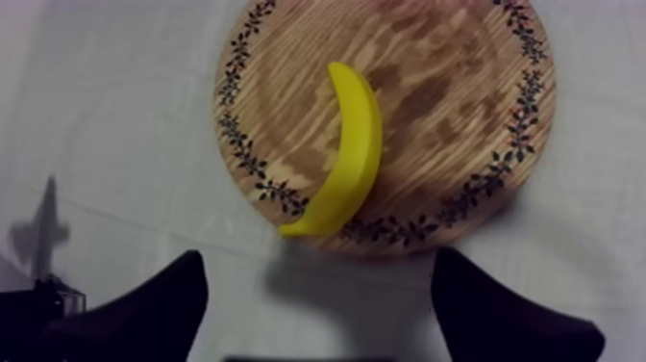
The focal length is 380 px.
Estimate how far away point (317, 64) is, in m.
0.320
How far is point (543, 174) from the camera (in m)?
0.258
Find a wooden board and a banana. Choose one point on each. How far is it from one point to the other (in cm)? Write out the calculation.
Wooden board: at (452, 58), depth: about 28.7 cm
Banana: at (335, 204), depth: about 26.3 cm
Gap in the image plane: about 15.3 cm
Depth gap = 28.7 - 26.3 = 2.4 cm
Straight-line distance = sqrt(gap in the image plane^2 + depth gap^2) = sqrt(15.3^2 + 2.4^2) = 15.5 cm
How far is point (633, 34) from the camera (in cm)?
24.6
